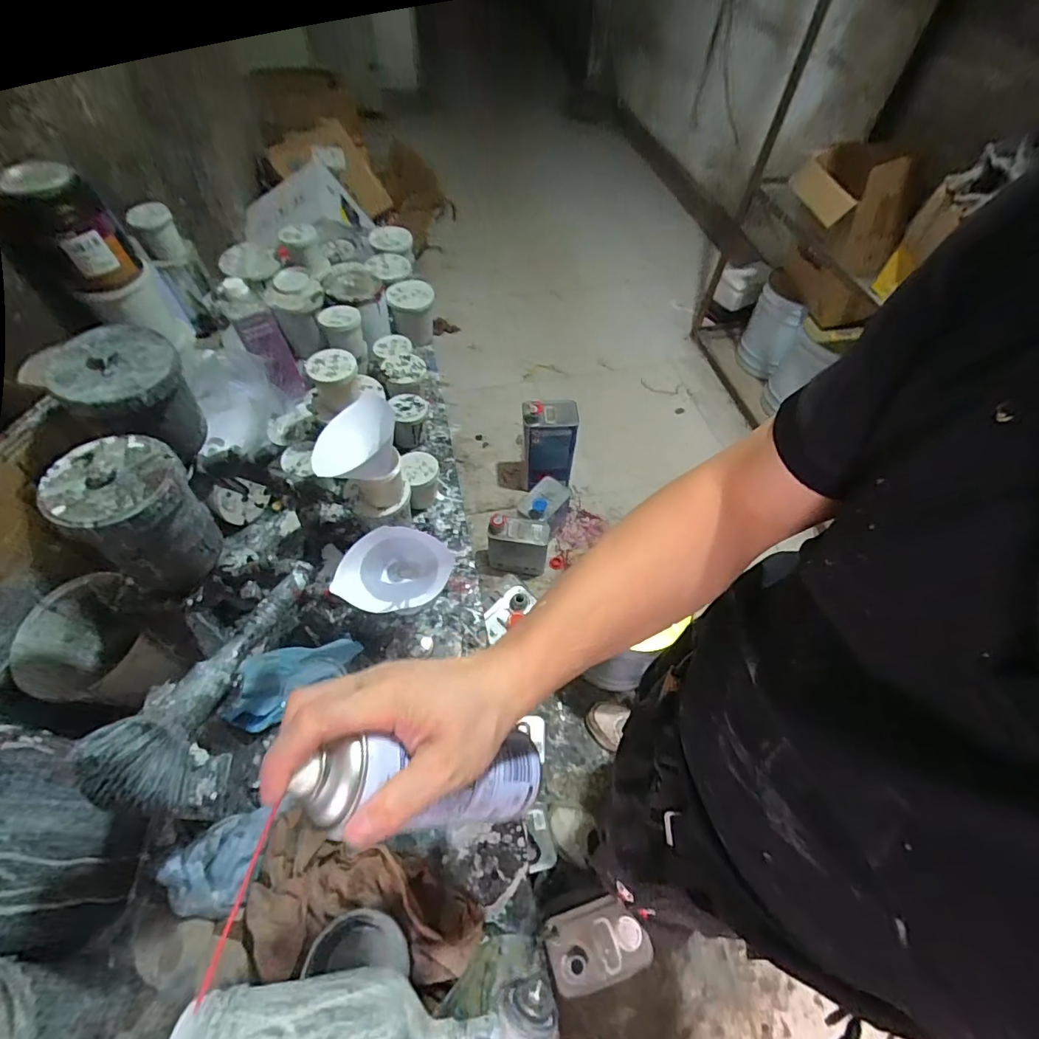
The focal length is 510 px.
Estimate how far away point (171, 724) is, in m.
0.42
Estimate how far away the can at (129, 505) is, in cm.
46.1
